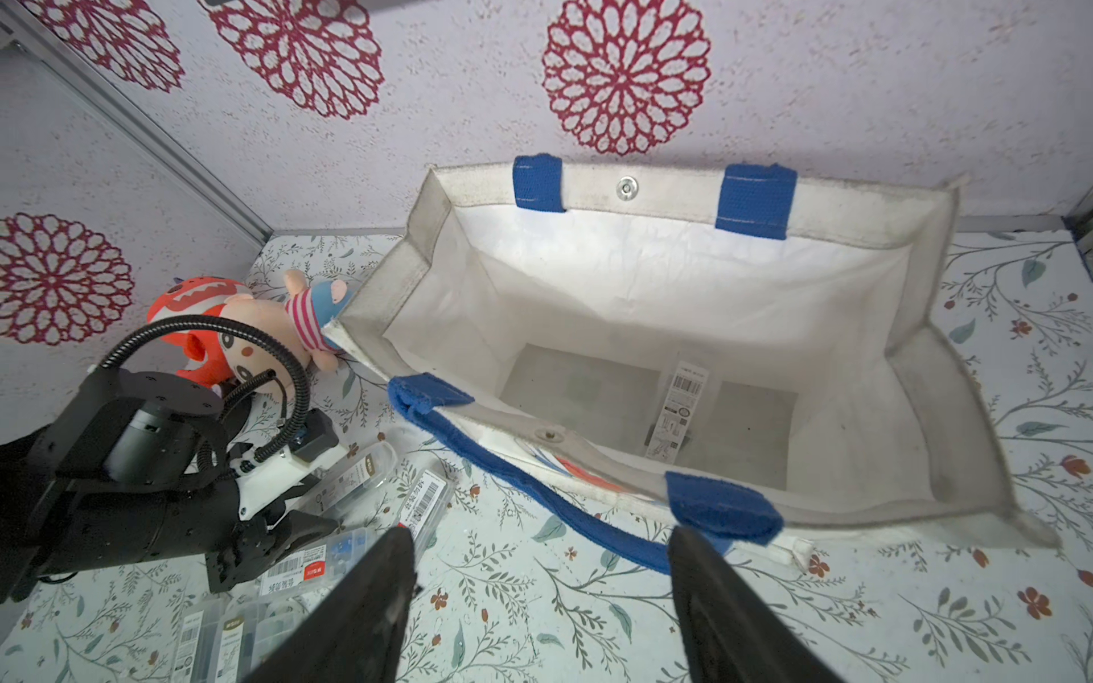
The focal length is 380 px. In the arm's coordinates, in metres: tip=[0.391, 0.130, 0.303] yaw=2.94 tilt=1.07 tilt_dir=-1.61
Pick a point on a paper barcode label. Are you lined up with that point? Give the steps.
Paper barcode label: pixel (689, 380)
Spot straight below the gripper: (638, 588)
Offset right in the picture ~ 0.065 m
Offset up in the picture ~ 0.134 m
Picture right, in the arm's axes = (cos(yaw), sin(yaw)) = (cos(2.94), sin(2.94)) = (-0.980, 0.200)
Picture up, in the arm's axes = (-sin(yaw), cos(yaw)) = (-0.200, -0.980)
Move = offset right * picture right + offset up * picture up = 0.065 * (-0.980, 0.200) + 0.134 * (-0.200, -0.980) = (-0.091, -0.118) m
Target = tip + move = (0.391, 0.130) + (-0.091, -0.118) = (0.300, 0.012) m
Distance to move = sqrt((-0.091)**2 + (-0.118)**2) = 0.149 m
Lined up (within 0.02 m)? 0.149 >= 0.02, so no
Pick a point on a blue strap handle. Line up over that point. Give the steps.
Blue strap handle: pixel (707, 506)
Spot straight below the gripper: (638, 588)
Offset right in the picture ~ 0.046 m
Offset up in the picture ~ 0.019 m
Picture right, in the arm's axes = (cos(yaw), sin(yaw)) = (cos(2.94), sin(2.94)) = (-0.980, 0.200)
Picture up, in the arm's axes = (-sin(yaw), cos(yaw)) = (-0.200, -0.980)
Move = offset right * picture right + offset up * picture up = 0.046 * (-0.980, 0.200) + 0.019 * (-0.200, -0.980) = (-0.049, -0.009) m
Target = tip + move = (0.391, 0.130) + (-0.049, -0.009) = (0.342, 0.121) m
Distance to move = sqrt((-0.049)**2 + (-0.009)**2) = 0.050 m
Already lined up (within 0.02 m)? 0.050 >= 0.02, so no
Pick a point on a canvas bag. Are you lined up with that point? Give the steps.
Canvas bag: pixel (548, 280)
Spot straight below the gripper: (638, 588)
Offset right in the picture ~ -0.037 m
Offset up in the picture ~ 0.201 m
Picture right, in the arm's axes = (cos(yaw), sin(yaw)) = (cos(2.94), sin(2.94)) = (-0.980, 0.200)
Picture up, in the arm's axes = (-sin(yaw), cos(yaw)) = (-0.200, -0.980)
Move = offset right * picture right + offset up * picture up = -0.037 * (-0.980, 0.200) + 0.201 * (-0.200, -0.980) = (-0.004, -0.204) m
Target = tip + move = (0.391, 0.130) + (-0.004, -0.204) = (0.387, -0.074) m
Distance to move = sqrt((-0.004)**2 + (-0.204)**2) = 0.204 m
Lined up (within 0.02 m)? 0.204 >= 0.02, so no
